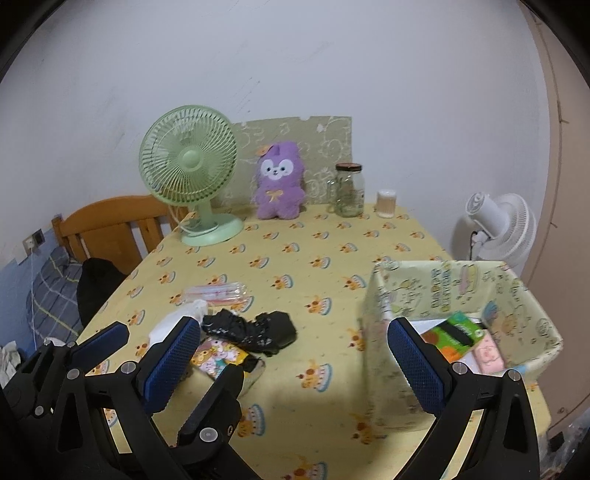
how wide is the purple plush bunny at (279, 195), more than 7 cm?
Yes

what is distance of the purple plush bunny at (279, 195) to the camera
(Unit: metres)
0.588 m

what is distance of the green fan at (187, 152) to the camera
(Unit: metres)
0.372 m

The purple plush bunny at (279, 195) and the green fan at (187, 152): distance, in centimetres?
27.6 cm

